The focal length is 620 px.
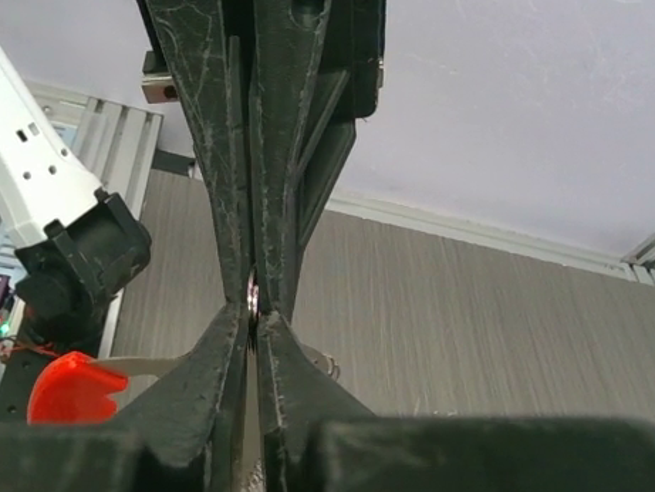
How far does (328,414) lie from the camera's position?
8.4 centimetres

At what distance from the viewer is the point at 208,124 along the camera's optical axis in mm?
146

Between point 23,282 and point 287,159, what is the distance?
35.0 cm

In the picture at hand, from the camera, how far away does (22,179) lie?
1.276 feet

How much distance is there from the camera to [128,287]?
22.56 inches

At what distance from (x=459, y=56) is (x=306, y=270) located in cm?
28.9

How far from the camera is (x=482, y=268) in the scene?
2.542ft

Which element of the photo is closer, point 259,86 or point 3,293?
point 259,86

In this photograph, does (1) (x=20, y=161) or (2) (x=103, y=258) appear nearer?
(1) (x=20, y=161)

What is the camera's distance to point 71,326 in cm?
46.9

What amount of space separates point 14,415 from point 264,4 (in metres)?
0.423

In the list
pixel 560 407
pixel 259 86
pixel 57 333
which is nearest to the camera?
pixel 259 86

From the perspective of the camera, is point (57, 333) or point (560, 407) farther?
point (560, 407)

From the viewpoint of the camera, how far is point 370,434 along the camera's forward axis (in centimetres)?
3.6

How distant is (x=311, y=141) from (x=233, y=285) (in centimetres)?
4.3

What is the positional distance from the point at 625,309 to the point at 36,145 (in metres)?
0.731

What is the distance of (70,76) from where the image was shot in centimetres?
69.4

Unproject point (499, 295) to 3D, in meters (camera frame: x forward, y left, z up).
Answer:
(0.756, -0.202, -0.058)

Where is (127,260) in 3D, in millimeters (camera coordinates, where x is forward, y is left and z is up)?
(439, 148, -11)

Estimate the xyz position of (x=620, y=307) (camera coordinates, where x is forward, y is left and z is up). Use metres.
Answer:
(0.822, -0.369, -0.079)

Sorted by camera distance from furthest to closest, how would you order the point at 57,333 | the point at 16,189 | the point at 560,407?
the point at 560,407 → the point at 57,333 → the point at 16,189

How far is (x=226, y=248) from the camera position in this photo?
0.152m

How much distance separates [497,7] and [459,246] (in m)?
0.280
